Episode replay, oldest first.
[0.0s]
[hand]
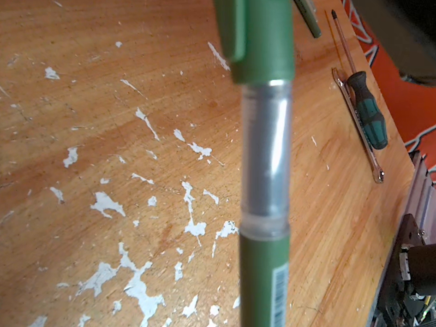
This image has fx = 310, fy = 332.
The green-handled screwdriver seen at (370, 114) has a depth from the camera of 42.3 cm.
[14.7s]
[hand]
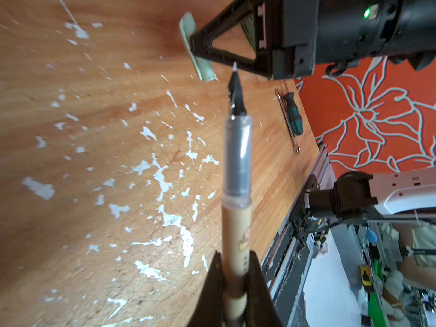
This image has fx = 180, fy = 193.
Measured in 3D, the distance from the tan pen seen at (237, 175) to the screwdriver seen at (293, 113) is 45.6 cm.
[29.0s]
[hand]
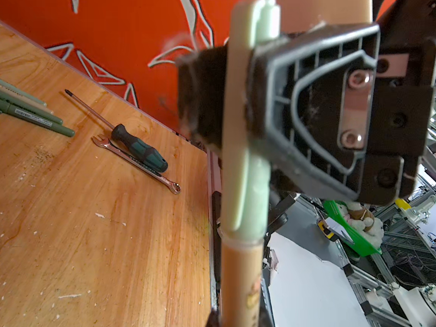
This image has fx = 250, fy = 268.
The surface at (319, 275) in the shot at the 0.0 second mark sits 28.4 cm from the camera.
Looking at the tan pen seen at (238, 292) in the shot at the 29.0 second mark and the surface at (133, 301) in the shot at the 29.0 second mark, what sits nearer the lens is the tan pen seen at (238, 292) in the shot at the 29.0 second mark.
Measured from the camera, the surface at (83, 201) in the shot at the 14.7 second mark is 16.4 cm away.
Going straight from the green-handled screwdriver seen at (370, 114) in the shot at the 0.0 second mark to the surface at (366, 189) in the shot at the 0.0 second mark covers 10.3 cm.
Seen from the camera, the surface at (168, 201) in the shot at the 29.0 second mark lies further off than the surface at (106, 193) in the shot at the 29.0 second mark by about 7.1 cm.
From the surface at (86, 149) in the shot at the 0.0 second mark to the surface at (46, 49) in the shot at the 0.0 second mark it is 5.6 cm.
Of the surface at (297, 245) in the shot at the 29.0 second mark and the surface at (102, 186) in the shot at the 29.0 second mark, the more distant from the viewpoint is the surface at (297, 245) in the shot at the 29.0 second mark.
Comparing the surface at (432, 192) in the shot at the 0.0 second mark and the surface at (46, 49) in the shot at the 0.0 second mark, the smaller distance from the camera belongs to the surface at (46, 49) in the shot at the 0.0 second mark.
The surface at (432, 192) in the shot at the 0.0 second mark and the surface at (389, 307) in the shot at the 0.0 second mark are 36.6 cm apart.
